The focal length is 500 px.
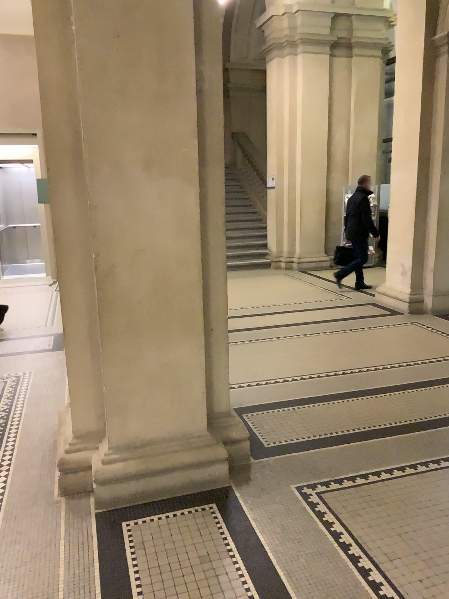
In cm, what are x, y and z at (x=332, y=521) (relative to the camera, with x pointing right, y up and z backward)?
(52, -110, -239)

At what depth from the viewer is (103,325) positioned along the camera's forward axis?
2.52m

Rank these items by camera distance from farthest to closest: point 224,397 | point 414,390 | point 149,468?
point 414,390
point 224,397
point 149,468

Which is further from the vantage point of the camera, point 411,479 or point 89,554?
point 411,479

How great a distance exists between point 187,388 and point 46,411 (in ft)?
4.81

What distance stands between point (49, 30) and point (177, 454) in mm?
2161

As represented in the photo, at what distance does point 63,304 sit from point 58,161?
717 millimetres

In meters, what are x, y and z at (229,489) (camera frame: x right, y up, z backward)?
(0.03, -1.06, -2.68)

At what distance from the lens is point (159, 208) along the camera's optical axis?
2.45 metres

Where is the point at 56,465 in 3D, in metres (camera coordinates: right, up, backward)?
(-0.94, -0.97, -2.80)

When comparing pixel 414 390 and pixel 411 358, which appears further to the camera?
pixel 411 358

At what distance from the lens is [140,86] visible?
7.56 ft

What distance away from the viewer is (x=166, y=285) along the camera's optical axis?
2.54m

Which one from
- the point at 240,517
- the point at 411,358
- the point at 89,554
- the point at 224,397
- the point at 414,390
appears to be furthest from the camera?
the point at 411,358

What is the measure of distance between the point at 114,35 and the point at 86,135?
0.46 m

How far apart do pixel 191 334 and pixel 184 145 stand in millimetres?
979

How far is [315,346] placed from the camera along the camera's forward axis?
4984mm

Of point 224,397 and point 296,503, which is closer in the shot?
point 296,503

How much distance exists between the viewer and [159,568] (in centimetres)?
212

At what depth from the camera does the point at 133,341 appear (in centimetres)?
254

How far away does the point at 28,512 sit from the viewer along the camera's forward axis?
8.26ft

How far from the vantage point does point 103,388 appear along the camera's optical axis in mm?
2631

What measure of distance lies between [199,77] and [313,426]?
2.29m
